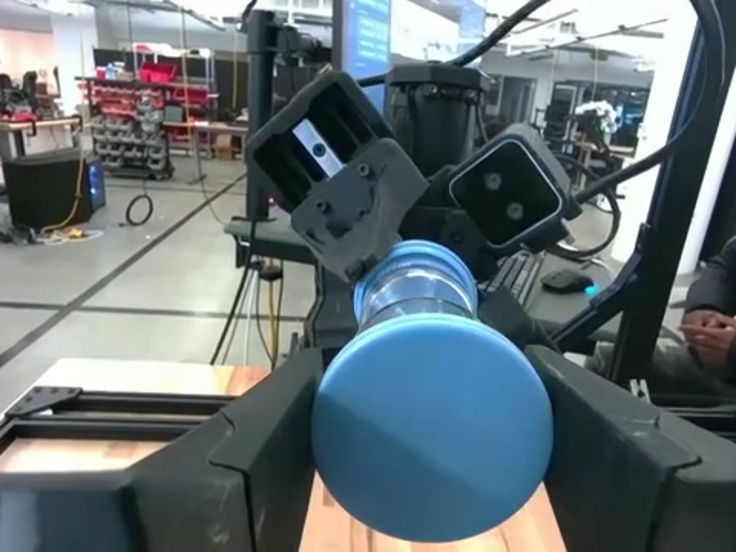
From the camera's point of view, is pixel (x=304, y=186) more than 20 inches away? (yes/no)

no

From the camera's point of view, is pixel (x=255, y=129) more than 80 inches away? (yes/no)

no

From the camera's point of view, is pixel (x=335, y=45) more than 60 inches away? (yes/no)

no

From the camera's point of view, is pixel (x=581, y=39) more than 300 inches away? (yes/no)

no

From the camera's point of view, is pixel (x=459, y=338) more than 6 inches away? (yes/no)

no

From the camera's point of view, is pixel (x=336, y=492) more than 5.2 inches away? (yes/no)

no

